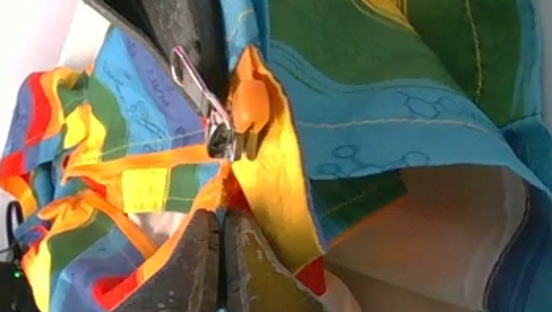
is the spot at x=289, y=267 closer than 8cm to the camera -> no
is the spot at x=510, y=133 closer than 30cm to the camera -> yes
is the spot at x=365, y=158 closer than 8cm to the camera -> no
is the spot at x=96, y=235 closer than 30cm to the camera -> no
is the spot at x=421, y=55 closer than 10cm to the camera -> no
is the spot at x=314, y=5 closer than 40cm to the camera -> yes
